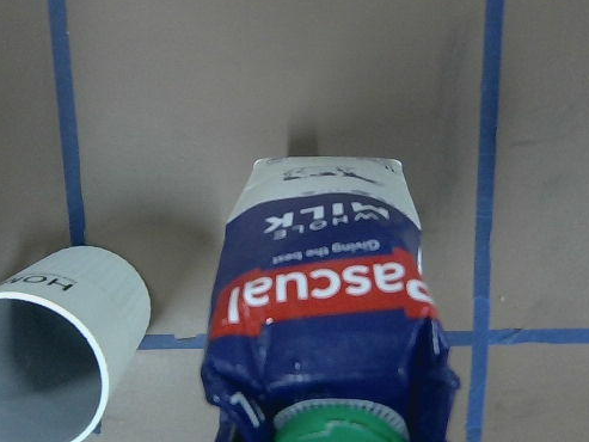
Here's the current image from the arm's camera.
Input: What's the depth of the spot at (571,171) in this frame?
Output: roughly 32.7 centimetres
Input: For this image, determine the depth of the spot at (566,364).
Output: roughly 35.1 centimetres
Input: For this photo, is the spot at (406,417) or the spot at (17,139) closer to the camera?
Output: the spot at (406,417)
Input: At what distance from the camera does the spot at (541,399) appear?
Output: roughly 35.6 centimetres
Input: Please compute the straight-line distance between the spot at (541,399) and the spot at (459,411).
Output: roughly 5.2 centimetres
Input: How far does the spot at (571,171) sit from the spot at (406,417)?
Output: roughly 25.2 centimetres
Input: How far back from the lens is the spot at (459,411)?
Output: roughly 35.7 centimetres
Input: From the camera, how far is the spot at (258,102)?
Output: roughly 31.7 centimetres
